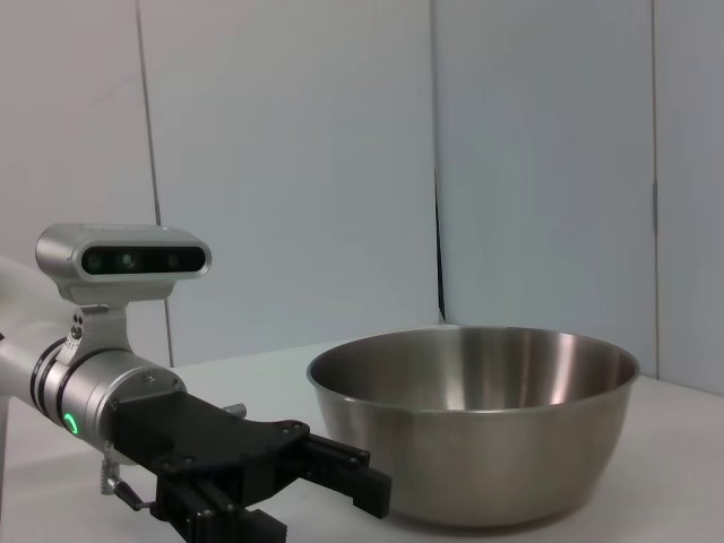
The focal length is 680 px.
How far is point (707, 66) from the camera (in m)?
0.615
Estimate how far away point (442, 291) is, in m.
1.059
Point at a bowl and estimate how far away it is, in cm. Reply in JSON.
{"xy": [491, 424], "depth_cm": 37.5}
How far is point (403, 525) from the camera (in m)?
0.434
